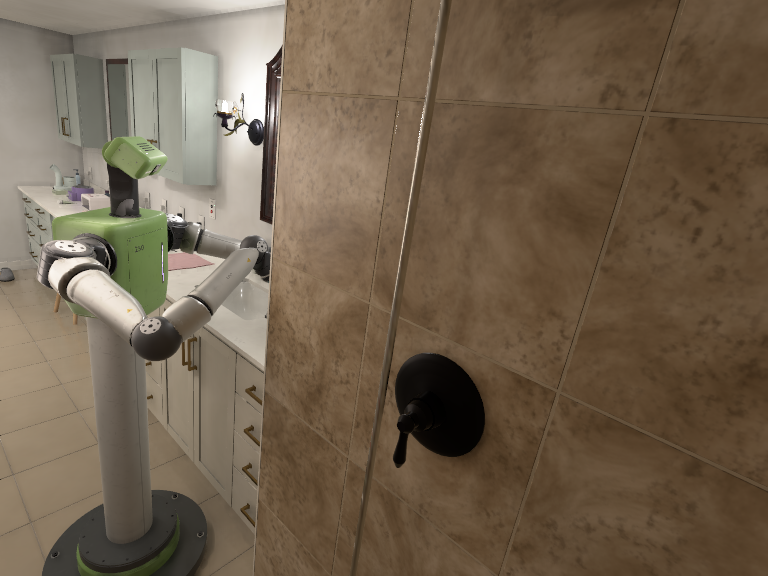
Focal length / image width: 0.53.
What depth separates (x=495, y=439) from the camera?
635mm

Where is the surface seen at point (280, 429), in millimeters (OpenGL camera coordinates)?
(-254, -348, -1037)

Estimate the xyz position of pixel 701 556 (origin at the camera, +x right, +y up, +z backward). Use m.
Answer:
(0.360, -0.305, -0.478)

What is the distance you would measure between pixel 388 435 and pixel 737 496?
50.2 centimetres

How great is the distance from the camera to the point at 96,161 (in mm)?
3912

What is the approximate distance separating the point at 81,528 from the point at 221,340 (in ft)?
3.066

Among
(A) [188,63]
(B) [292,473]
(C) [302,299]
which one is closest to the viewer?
(C) [302,299]

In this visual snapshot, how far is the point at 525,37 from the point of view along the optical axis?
51.8cm

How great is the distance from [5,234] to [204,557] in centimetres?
391.2

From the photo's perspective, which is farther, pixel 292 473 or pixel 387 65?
pixel 292 473

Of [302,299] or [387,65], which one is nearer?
[387,65]

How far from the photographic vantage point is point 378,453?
81.3 centimetres

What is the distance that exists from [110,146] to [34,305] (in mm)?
3225

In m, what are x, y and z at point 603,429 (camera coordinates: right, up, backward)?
(0.275, -0.177, -0.528)

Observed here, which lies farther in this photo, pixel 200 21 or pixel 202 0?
pixel 200 21

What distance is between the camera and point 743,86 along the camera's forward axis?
396 millimetres

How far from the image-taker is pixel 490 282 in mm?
600

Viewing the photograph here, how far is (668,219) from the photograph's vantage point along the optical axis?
450mm

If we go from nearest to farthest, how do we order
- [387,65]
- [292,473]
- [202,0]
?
[387,65]
[292,473]
[202,0]

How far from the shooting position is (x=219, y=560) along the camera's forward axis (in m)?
1.659

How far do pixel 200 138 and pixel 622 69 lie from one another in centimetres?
240.4

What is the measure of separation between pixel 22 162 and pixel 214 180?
2.673 metres

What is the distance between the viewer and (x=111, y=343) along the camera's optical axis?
1269 millimetres
